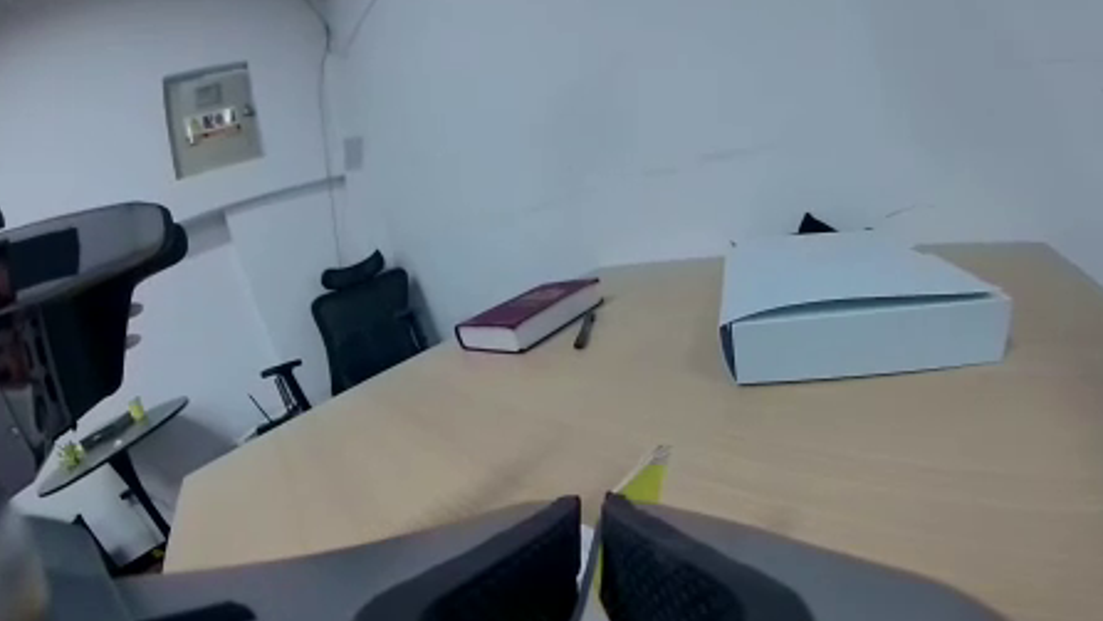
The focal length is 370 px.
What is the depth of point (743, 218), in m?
0.739
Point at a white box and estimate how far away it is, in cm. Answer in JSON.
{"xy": [832, 305], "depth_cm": 26.7}
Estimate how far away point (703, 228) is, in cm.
80.4
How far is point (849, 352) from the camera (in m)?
0.266
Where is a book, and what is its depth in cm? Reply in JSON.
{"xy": [513, 327], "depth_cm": 52.7}
